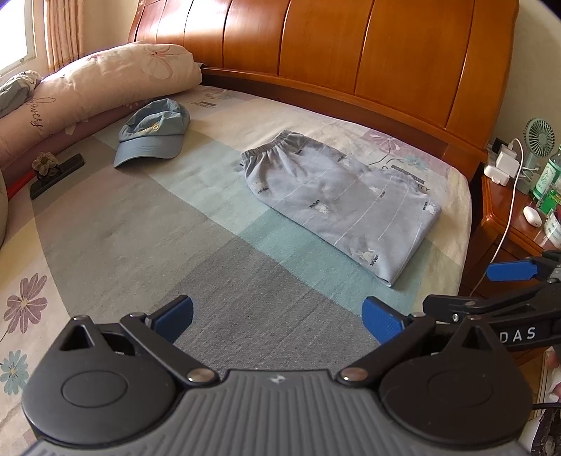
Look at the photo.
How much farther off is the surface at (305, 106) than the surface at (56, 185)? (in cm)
about 28.9 centimetres
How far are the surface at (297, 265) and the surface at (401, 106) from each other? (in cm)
about 51.8 centimetres
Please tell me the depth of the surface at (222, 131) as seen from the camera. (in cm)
about 56.2 centimetres
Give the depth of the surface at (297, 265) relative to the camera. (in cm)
about 31.8 centimetres
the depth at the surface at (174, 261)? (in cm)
about 31.1 centimetres
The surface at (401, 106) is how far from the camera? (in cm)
about 54.6 centimetres
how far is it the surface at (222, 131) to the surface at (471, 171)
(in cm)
about 62.5 centimetres
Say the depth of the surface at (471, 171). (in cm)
about 51.2 centimetres
